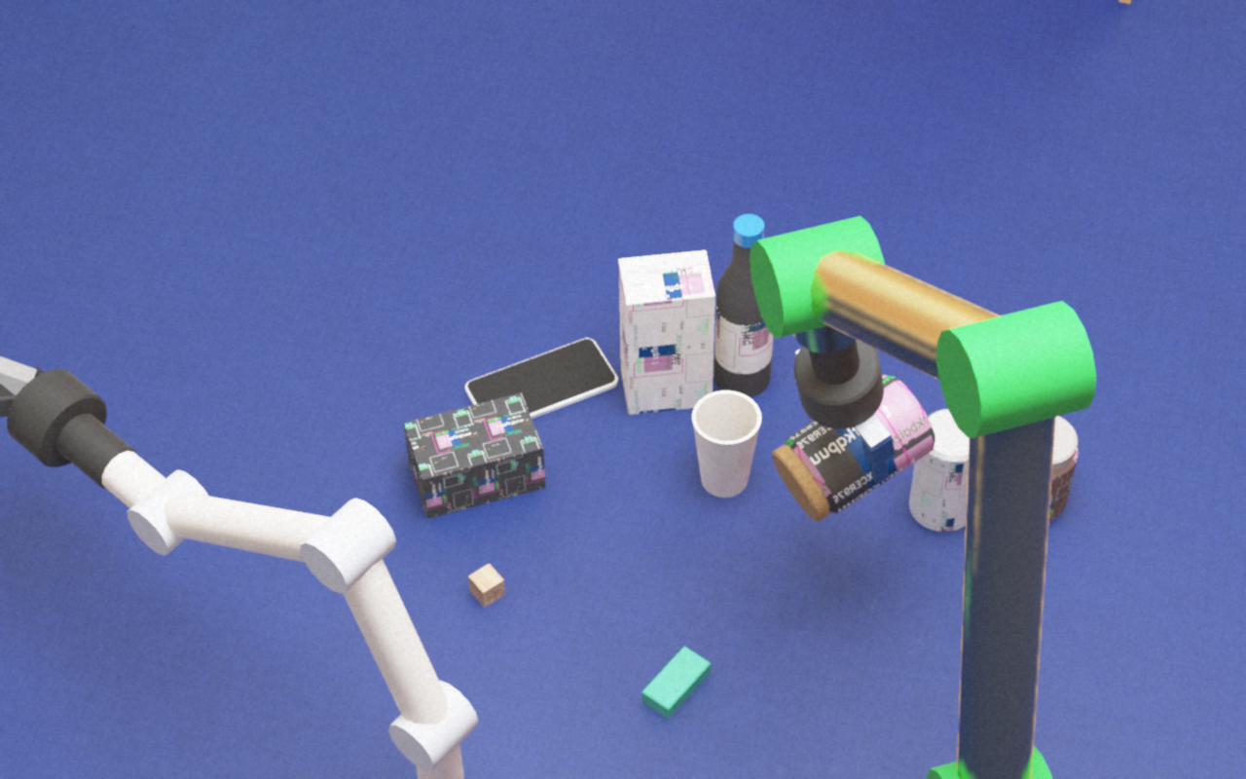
- the box at 666,331 distance from lens: 2.26 metres.
- the block at 487,585–the surface at 890,258 distance: 0.63 metres.
- the block at 487,585 z-depth: 2.18 metres.
- the surface at 1010,383 z distance from camera: 1.55 metres.
